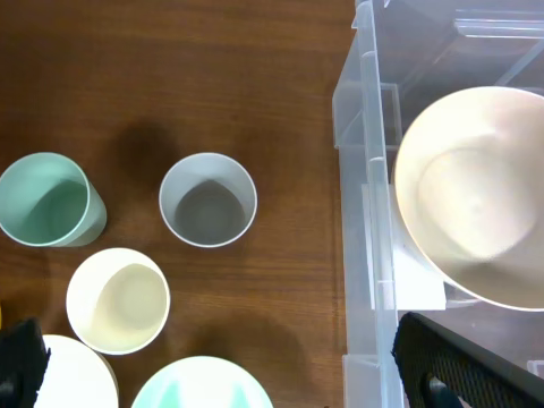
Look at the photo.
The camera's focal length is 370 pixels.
If the white cup @ (209,200) were moved halfway toward the green cup @ (50,213), would it then be right of the green cup @ (50,213) in the camera's view?
yes
After a horizontal mirror of the image, is the green cup @ (50,213) found to the left or right of the white cup @ (209,200)?
right
